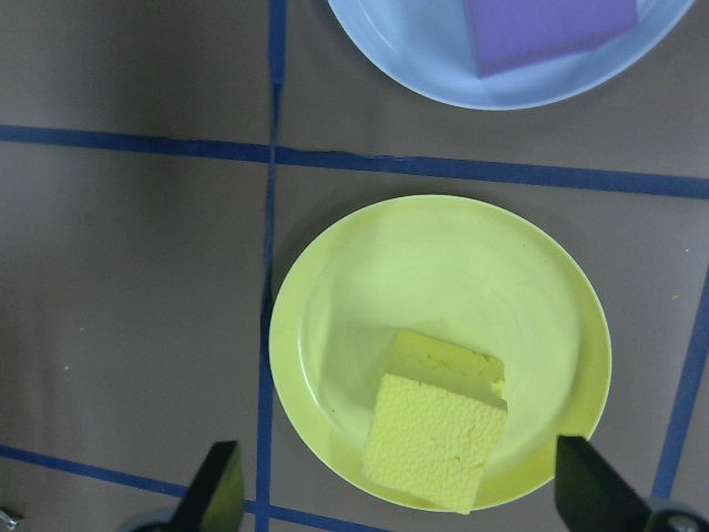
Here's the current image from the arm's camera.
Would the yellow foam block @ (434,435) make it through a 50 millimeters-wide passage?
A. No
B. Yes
A
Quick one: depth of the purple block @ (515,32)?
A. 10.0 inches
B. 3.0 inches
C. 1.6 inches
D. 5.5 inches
A
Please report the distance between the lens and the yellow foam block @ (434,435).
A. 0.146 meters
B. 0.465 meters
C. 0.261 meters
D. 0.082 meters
C
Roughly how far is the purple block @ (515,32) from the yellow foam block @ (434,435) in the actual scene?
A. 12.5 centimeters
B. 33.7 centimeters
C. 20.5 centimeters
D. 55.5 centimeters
C
